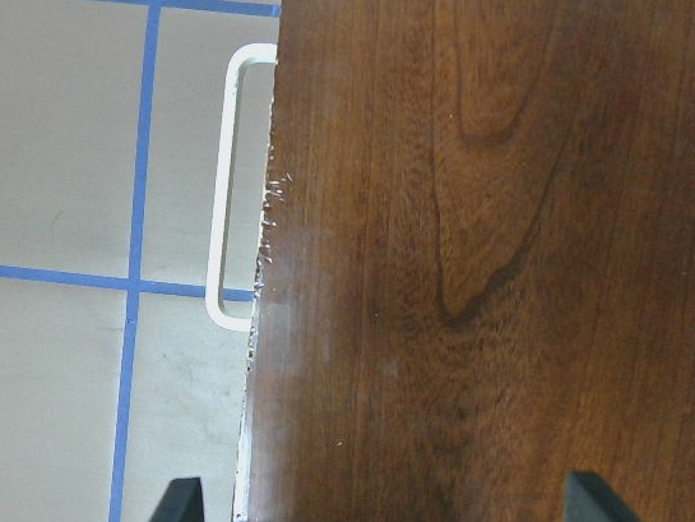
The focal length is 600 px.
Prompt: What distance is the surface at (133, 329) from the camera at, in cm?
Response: 51.2

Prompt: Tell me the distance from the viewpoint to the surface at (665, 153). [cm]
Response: 28.7

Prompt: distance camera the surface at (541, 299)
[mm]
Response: 289

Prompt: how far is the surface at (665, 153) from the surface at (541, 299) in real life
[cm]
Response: 9.1

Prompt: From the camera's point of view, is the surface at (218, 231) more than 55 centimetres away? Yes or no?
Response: No.

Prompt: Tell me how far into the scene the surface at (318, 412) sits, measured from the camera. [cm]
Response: 29.1

